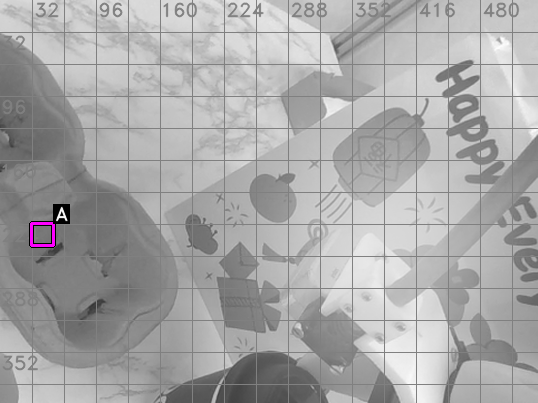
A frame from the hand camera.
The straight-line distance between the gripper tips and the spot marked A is twenty-one centimetres.
